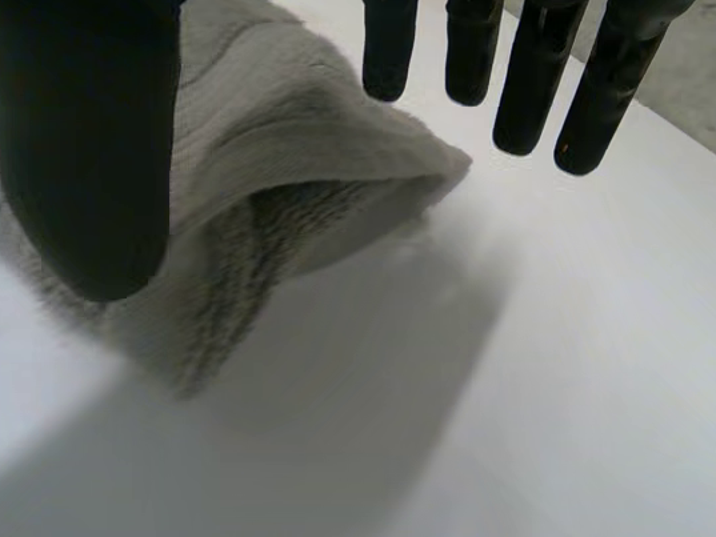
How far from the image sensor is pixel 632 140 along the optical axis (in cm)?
48.1

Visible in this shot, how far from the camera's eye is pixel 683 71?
52.9cm

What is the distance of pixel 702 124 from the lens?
54.4 cm

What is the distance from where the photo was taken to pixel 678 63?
529 millimetres
